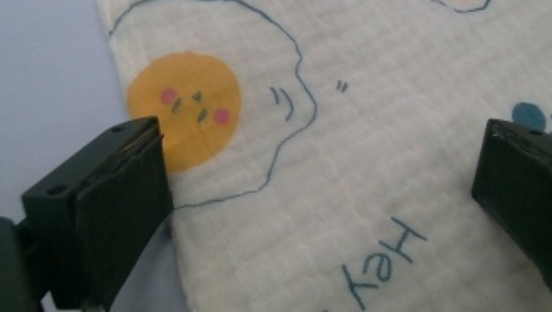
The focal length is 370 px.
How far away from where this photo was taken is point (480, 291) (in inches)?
3.71

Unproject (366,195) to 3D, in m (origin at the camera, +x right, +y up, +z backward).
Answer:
(0.026, -0.011, -0.105)

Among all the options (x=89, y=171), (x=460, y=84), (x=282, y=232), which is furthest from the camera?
(x=460, y=84)

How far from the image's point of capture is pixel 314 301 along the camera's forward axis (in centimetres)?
9.3

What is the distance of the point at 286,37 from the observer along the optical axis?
0.419ft

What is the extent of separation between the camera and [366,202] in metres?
0.104

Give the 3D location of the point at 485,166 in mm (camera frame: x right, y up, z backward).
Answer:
(52, -3, -87)

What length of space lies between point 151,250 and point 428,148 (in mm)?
85

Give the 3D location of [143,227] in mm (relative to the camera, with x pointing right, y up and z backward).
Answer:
(-29, -16, -82)

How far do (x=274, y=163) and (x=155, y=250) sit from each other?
1.58 inches

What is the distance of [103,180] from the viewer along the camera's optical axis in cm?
6.9

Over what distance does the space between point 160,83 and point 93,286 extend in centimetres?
7.1

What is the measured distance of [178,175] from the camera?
105 millimetres

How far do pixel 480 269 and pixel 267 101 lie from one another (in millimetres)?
79

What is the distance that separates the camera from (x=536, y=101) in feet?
0.379

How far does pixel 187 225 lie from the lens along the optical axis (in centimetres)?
9.6

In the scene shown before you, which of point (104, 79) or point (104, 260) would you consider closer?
point (104, 260)

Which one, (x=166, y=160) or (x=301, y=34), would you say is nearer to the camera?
(x=166, y=160)

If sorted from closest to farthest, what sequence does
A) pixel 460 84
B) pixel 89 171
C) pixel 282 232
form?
1. pixel 89 171
2. pixel 282 232
3. pixel 460 84

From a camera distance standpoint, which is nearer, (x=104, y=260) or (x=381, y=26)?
(x=104, y=260)

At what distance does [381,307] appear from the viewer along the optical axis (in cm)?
9.3

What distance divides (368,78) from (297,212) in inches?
2.08
